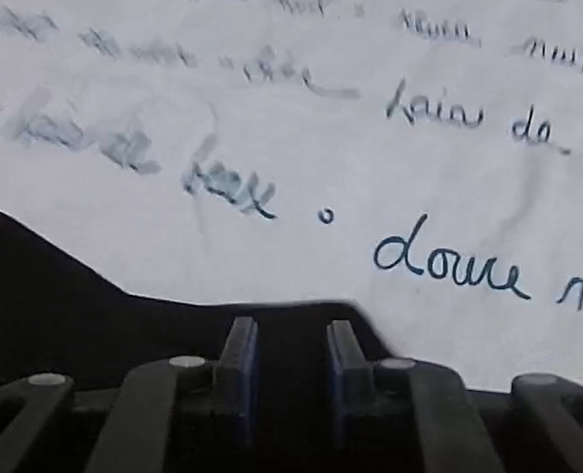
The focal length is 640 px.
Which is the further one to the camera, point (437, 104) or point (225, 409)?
point (437, 104)

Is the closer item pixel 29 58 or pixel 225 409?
pixel 225 409

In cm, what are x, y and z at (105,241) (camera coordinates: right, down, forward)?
(-5.9, 0.2, 19.7)

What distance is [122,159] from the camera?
22.2 cm

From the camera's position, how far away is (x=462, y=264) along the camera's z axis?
7.35 inches

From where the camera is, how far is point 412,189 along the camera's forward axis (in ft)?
0.681

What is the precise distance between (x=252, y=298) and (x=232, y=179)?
0.162 feet

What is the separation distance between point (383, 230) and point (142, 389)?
4.81 inches

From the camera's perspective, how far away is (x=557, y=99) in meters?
0.240

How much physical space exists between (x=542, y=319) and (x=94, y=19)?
0.248m

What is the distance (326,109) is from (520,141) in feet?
0.242

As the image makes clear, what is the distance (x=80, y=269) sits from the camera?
0.165 m

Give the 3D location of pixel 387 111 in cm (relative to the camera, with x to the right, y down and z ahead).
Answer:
(3.6, -4.7, 23.5)

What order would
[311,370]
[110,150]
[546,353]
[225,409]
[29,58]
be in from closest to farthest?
[225,409], [311,370], [546,353], [110,150], [29,58]

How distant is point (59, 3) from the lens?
31.1 cm

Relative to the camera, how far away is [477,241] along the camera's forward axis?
19.2 cm

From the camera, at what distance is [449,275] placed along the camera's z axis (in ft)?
0.606

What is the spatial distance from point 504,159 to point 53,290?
15.4 centimetres

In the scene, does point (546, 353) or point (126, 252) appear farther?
point (126, 252)

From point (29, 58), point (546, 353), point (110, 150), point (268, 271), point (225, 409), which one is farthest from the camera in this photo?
point (29, 58)

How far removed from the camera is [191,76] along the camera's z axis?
0.840ft

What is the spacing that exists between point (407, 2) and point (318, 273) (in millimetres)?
171

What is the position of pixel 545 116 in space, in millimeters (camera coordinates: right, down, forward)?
(99, -46, 233)
